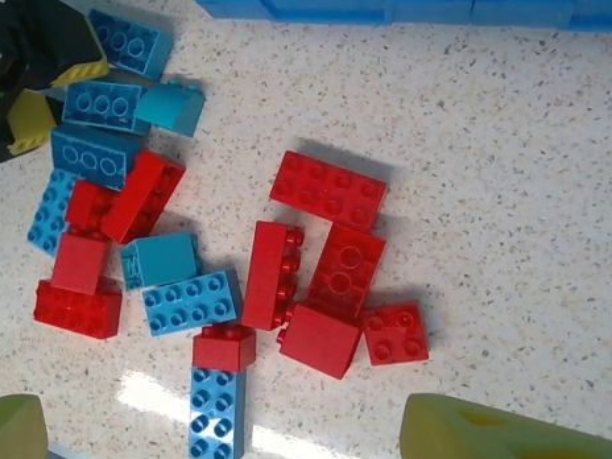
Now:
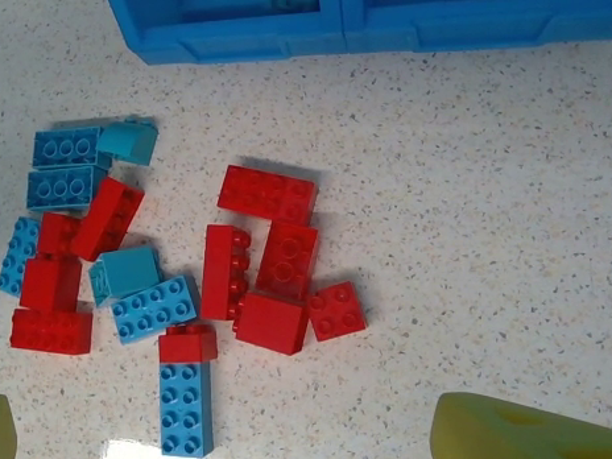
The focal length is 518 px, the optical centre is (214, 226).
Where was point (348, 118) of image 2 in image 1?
[435, 105]
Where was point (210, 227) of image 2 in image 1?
[260, 224]
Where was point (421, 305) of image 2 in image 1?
[495, 336]
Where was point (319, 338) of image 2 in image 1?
[374, 362]
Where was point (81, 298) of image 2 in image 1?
[110, 276]
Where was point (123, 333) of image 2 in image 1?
[154, 325]
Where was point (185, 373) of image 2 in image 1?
[219, 379]
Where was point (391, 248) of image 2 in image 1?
[468, 267]
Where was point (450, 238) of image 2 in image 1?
[542, 264]
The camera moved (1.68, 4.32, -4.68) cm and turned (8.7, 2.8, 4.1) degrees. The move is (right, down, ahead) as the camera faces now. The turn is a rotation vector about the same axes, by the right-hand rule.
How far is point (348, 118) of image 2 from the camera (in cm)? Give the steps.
Same point in image 1: (435, 105)
Lens distortion: small
With the camera's turn undone = (435, 105) rotated by (-8.7, -2.8, -4.1) degrees = (395, 173)
Parallax in y = 173 - 118 = 55 px
Pixels from centre = 173 - 226 = -53 px
Depth = (focal length * move down - pixels from centre * move ahead) / parallax = (518 * 4.32 - (-53) * (-4.68)) / 55 = (2237.76 - 248.04) / 55 = 1989.72 / 55 = 36.2 cm
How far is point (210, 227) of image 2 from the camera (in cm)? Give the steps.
Same point in image 1: (260, 224)
Lens distortion: small
With the camera's turn undone = (260, 224) rotated by (-8.7, -2.8, -4.1) degrees = (237, 301)
Parallax in y = 301 - 227 = 74 px
Pixels from centre = 301 - 226 = 75 px
Depth = (focal length * move down - pixels from centre * move ahead) / parallax = (518 * 4.32 - 75 * (-4.68)) / 74 = (2237.76 - (-351)) / 74 = 2588.76 / 74 = 35.0 cm
